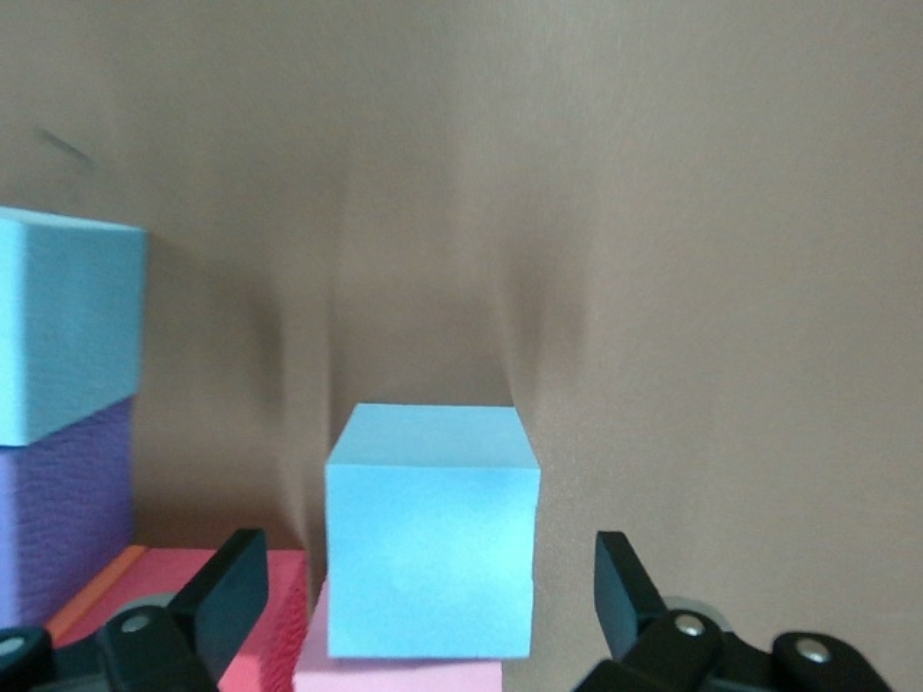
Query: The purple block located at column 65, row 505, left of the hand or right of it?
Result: left
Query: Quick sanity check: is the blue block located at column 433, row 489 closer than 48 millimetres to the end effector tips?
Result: yep
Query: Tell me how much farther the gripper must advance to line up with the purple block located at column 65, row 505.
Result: 0.008 metres
